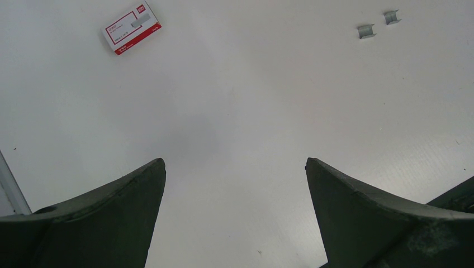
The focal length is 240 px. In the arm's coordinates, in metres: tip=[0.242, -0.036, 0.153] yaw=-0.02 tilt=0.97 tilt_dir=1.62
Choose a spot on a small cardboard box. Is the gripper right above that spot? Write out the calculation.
Small cardboard box: pixel (135, 24)
Spot straight below the gripper: (249, 159)
Gap right in the image ≈ -0.141 m
Gap up in the image ≈ 0.171 m
Image right, in the arm's axes = (cos(yaw), sin(yaw)) = (cos(-0.02), sin(-0.02)) = (1.000, -0.020)
Image up, in the arm's axes = (-sin(yaw), cos(yaw)) = (0.020, 1.000)
Move = gap right × image right + gap up × image up = -0.141 × (1.000, -0.020) + 0.171 × (0.020, 1.000) = (-0.138, 0.174) m
Target = tip + move = (0.242, -0.036) + (-0.138, 0.174) = (0.104, 0.138) m
Distance to move = √((-0.138)² + 0.174²) = 0.222 m
Lined up (within 0.02 m)? 0.222 ≥ 0.02, so no
